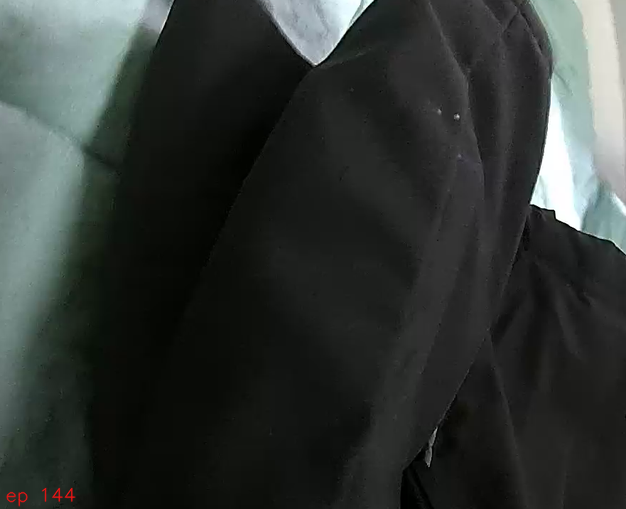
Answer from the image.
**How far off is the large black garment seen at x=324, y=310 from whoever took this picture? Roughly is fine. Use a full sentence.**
Relative to the camera, the large black garment seen at x=324, y=310 sits at a depth of 78 mm.

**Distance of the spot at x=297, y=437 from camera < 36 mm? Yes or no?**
no

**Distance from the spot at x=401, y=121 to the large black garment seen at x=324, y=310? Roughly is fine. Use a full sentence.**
The real-world distance between the large black garment seen at x=324, y=310 and the spot at x=401, y=121 is approximately 45 mm.

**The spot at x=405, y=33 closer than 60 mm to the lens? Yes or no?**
no

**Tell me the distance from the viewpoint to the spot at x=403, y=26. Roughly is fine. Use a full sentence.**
The spot at x=403, y=26 has a depth from the camera of 104 mm.

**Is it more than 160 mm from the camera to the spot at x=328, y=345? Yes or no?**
no

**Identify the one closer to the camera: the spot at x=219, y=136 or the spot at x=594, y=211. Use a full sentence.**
Of the spot at x=219, y=136 and the spot at x=594, y=211, the one in front from the camera's view is the spot at x=219, y=136.

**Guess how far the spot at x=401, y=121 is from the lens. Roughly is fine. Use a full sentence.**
From the lens, the spot at x=401, y=121 is about 92 mm away.

